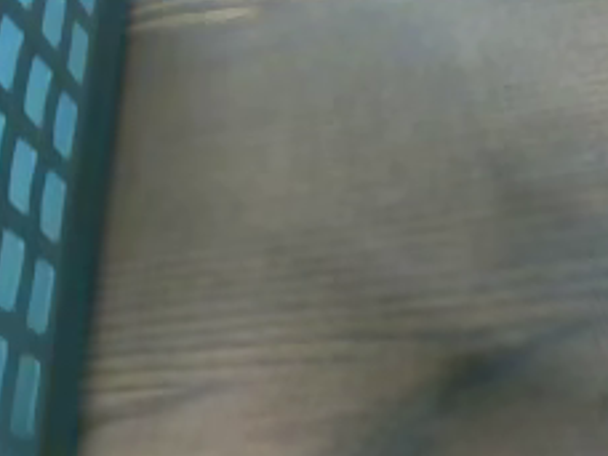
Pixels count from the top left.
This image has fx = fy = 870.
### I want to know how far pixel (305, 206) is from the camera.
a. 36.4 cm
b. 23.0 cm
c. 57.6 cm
a

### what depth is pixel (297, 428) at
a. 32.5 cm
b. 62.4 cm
a

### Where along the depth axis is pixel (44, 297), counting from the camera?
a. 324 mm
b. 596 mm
a

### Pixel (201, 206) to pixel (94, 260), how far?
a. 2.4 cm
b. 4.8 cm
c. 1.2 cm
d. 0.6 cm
b

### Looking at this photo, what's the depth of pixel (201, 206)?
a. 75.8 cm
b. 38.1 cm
b

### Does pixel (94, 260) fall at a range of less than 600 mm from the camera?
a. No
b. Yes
b

